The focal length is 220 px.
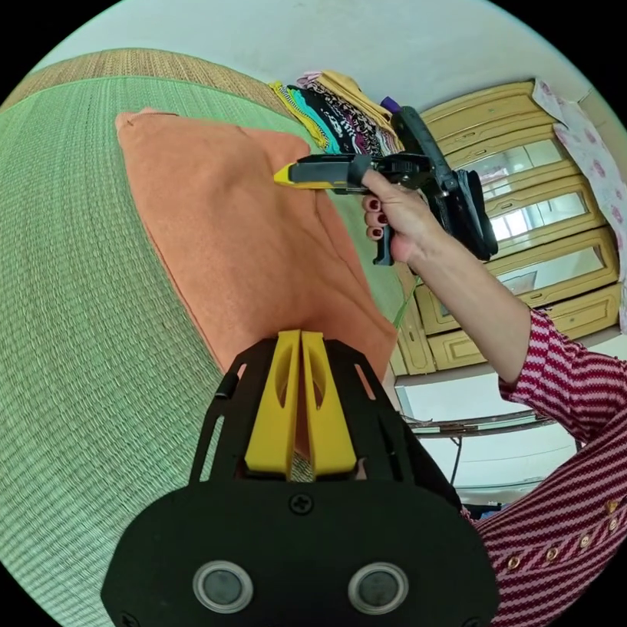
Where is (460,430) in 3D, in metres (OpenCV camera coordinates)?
(0.730, 0.539, 0.816)

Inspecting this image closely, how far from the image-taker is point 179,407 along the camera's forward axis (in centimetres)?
12.3

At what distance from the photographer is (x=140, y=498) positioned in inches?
2.94

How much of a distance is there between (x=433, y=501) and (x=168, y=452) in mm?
151

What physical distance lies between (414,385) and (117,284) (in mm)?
1793

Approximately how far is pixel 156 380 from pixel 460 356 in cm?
174.0

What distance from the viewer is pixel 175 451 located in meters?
0.11

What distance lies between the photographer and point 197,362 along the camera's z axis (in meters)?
0.15

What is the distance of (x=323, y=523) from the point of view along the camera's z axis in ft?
0.12

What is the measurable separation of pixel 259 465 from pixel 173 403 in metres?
0.10

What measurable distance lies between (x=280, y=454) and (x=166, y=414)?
4.25 inches

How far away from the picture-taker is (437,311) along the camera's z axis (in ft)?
4.37

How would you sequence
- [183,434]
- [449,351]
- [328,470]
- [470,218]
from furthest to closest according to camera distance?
1. [449,351]
2. [470,218]
3. [183,434]
4. [328,470]

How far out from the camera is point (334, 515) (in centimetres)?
3.8

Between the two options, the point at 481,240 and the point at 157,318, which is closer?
the point at 157,318

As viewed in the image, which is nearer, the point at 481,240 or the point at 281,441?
the point at 281,441

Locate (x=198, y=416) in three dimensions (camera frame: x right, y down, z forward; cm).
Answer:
(-8.2, 7.1, 12.8)

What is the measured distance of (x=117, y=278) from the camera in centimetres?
12.6

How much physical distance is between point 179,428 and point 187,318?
8.7 centimetres

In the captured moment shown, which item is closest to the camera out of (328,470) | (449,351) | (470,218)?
(328,470)

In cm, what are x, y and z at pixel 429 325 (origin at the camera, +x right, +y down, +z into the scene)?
(80.9, 6.2, 139.3)

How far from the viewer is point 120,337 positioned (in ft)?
0.38
